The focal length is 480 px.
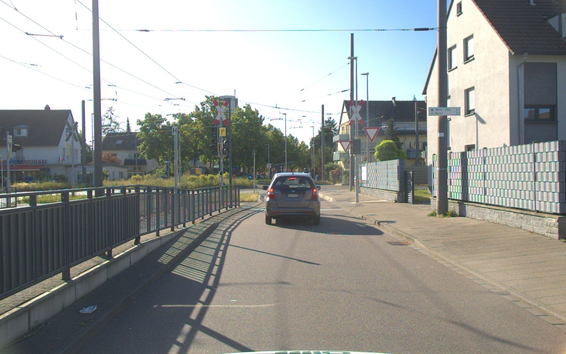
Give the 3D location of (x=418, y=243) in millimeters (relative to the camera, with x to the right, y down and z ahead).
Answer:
(2888, 1469, 10541)

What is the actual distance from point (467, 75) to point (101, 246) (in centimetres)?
2423

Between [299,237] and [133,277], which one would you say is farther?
[299,237]

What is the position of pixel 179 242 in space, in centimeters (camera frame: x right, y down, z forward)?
(-223, 134, 978)

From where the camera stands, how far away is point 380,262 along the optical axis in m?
8.39

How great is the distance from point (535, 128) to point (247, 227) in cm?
1578

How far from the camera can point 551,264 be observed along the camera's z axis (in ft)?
24.9

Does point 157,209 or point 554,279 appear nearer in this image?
point 554,279

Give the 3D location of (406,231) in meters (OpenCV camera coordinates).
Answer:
(2.99, 1.37, 11.97)

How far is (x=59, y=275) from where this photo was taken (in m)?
5.06

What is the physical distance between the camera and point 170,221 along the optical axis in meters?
10.6

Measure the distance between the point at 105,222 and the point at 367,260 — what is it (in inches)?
181

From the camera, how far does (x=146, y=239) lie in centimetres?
897

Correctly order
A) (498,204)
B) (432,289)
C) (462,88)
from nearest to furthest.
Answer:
(432,289) → (498,204) → (462,88)

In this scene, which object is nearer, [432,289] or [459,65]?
[432,289]

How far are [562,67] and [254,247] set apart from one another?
19367mm

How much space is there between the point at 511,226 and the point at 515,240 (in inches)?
71.7

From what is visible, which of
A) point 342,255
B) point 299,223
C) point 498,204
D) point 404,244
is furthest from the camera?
point 299,223

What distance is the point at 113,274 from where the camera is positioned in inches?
251

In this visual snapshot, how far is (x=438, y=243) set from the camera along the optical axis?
399 inches

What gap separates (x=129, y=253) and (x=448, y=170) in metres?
11.6

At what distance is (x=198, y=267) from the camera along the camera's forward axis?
7842 millimetres

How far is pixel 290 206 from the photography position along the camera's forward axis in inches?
537
